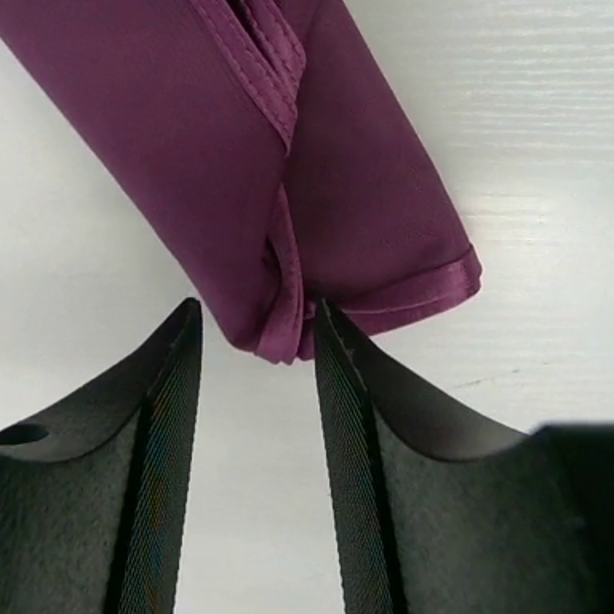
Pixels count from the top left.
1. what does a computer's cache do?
it keeps frequently used data close at hand so the computer can get to it faster.
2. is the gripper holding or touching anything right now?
its open fingers are right at the edge of a folded purple cloth, but they don't appear to be gripping it.
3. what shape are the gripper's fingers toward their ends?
tapered to narrow tips
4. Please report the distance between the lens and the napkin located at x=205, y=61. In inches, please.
6.0
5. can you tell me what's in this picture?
a robot gripper with two dark fingers is reaching toward a folded purple cloth with stitched hems on a white surface.
